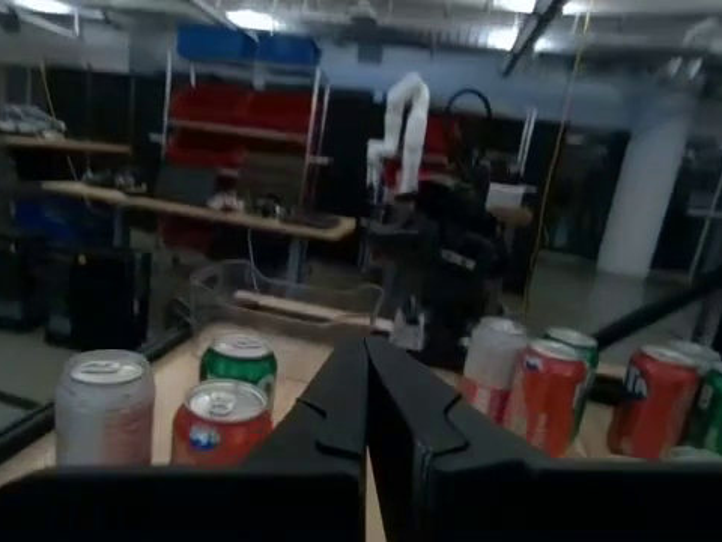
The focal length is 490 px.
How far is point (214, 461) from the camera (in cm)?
28.9
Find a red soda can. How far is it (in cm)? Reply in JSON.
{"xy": [662, 377], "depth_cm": 51.6}
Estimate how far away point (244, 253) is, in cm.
343.0
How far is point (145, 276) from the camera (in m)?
2.56
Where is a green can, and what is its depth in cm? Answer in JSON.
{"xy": [238, 356], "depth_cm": 38.6}
